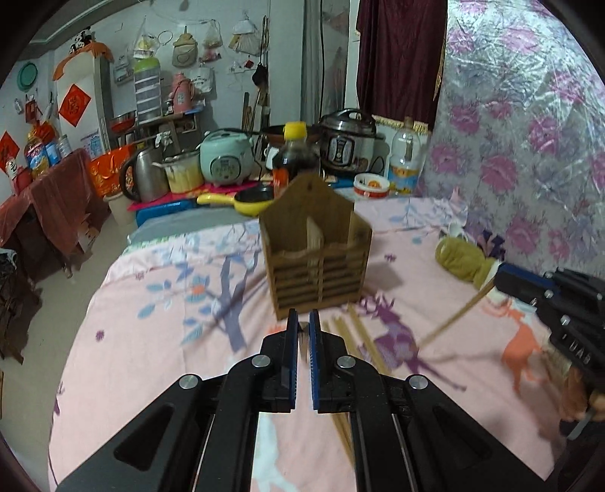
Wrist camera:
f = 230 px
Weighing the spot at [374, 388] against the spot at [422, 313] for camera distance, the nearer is the spot at [374, 388].
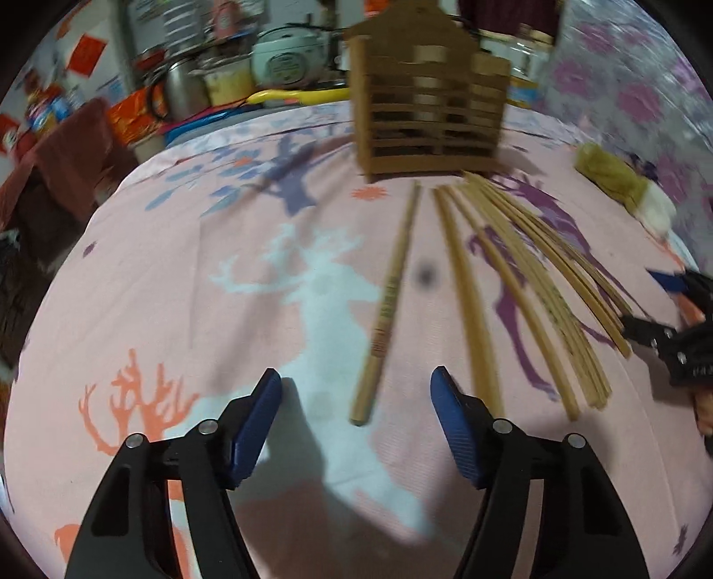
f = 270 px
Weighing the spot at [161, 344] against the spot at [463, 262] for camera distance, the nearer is the spot at [161, 344].
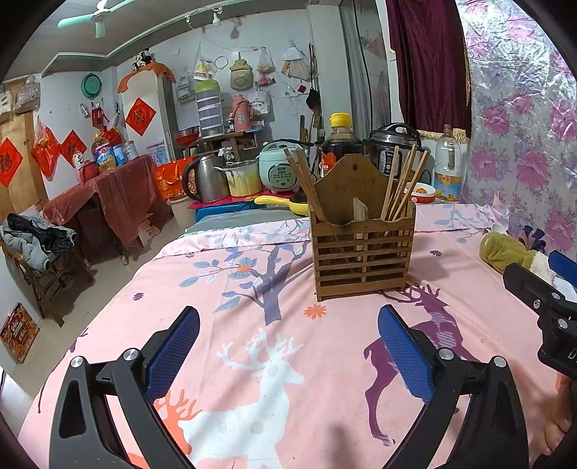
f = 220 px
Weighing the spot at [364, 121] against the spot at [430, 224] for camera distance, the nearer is the spot at [430, 224].
